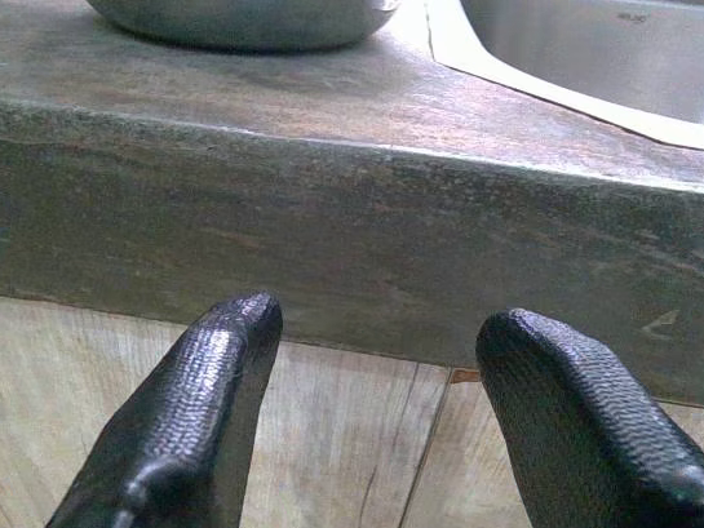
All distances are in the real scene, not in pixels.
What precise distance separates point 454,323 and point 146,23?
6.51 inches

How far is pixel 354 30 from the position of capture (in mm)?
226

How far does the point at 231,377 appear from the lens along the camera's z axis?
69 millimetres

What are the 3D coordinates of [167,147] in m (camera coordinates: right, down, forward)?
(-0.053, -0.033, 0.149)

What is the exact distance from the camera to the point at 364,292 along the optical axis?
0.583 ft

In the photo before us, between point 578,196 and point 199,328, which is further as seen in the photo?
point 578,196

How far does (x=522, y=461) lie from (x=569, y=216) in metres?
0.086

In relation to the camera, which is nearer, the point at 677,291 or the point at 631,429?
the point at 631,429

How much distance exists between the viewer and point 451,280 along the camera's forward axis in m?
0.170

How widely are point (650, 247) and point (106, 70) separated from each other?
18.0cm

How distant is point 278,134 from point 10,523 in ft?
1.591

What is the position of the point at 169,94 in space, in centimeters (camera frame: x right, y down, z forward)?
(-5.6, -5.2, 16.0)

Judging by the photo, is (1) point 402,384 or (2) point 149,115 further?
(1) point 402,384

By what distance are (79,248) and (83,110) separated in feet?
0.173

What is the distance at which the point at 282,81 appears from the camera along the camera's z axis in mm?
182

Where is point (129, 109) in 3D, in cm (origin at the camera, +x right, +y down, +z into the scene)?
(-6.3, -4.4, 14.8)

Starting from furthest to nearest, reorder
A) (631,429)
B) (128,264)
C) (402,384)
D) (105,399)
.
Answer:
(105,399), (402,384), (128,264), (631,429)

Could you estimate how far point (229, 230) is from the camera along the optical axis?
0.166 metres

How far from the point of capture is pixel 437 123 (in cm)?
16.3

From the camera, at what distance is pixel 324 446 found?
283mm

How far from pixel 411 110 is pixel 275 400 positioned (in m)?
0.154

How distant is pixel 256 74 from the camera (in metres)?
0.186

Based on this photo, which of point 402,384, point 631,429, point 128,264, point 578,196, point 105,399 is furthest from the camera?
point 105,399
